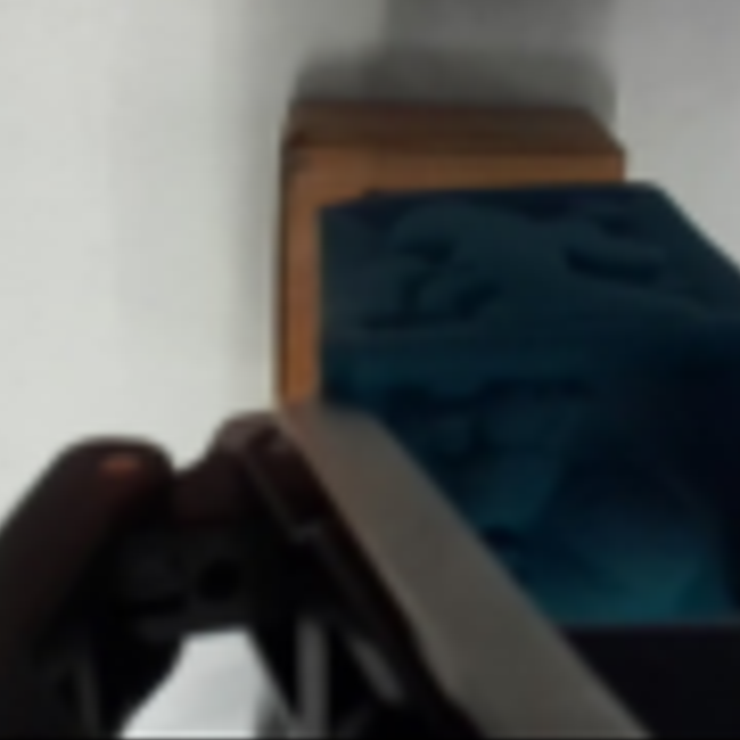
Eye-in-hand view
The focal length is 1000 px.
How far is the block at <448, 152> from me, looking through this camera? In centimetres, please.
roughly 24.6 cm
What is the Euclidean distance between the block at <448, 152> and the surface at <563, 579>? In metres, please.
roughly 0.142 m
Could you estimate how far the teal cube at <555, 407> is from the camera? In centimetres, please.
roughly 12.0 cm
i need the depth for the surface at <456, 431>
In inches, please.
roughly 4.8 in
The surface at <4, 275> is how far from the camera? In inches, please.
roughly 11.9 in
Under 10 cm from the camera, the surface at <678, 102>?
nope
